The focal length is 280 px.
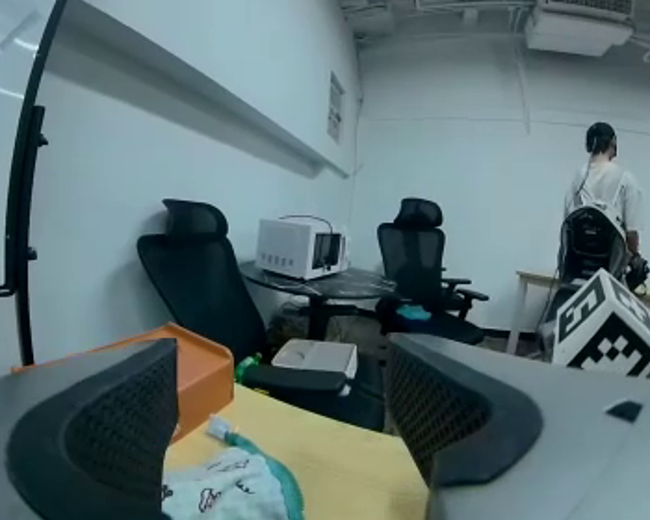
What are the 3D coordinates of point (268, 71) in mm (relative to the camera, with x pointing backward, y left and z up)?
(-1116, 249, 891)

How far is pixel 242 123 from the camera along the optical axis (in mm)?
1235

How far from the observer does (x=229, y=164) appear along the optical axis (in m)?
1.211

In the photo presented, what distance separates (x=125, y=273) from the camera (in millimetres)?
802

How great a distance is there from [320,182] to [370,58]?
1678mm

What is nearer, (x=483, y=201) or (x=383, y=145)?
(x=483, y=201)

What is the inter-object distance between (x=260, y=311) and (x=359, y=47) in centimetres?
293.2

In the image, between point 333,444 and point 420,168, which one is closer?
point 333,444

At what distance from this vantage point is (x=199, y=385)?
12.30 inches

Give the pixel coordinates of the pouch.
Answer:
(229, 509)

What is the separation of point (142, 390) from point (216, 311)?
3.113 ft

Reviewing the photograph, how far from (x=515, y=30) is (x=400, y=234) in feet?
8.511

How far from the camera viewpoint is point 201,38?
0.692m

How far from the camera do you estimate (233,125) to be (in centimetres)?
117.4

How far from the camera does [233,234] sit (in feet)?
4.386

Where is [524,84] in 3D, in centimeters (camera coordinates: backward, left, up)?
(-221.4, -207.7, 162.3)

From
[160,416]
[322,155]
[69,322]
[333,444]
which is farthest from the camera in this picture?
[322,155]

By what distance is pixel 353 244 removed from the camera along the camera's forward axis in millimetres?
2884
